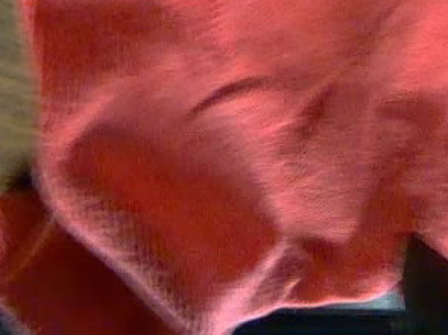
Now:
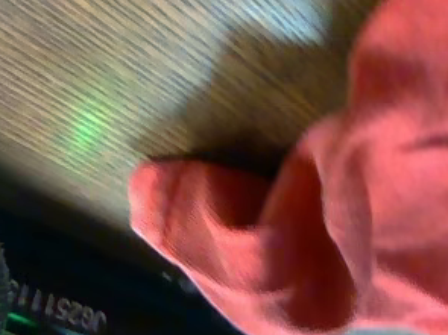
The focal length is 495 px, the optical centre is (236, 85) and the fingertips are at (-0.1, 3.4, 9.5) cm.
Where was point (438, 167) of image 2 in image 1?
[247, 119]
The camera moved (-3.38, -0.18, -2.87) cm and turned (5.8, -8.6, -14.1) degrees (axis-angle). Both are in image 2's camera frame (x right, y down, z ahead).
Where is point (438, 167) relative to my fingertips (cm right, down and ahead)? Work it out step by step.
In image 1: (247, 119)
Lens distortion: small
Corrected for the turn = (247, 119) rotated by (-5.8, 8.6, 14.1) degrees = (307, 181)
Parallax in x = 307 - 438 = -131 px
Pixels from centre = 307 - 236 = 71 px
Depth = (focal length * move right - pixels from centre * move ahead) / parallax = (495 * (-3.38) - 71 * (-2.87)) / (-131) = (-1673.1 - (-203.77)) / (-131) = -1469.33 / (-131) = 11.2 cm
Right of the camera = (x - centre x) * depth / focal length = (438 - 236) * 11.2 / 495 = 4.6 cm
Down from the camera = (y - centre y) * depth / focal length = (167 - 85) * 11.2 / 495 = 1.9 cm
Offset = (right, down, depth) - fingertips = (4.6, 1.9, 11.2) - (-0.1, 3.4, 9.5) = (4.7, -1.5, 1.7) cm
Would the fingertips close on that exact spot? no
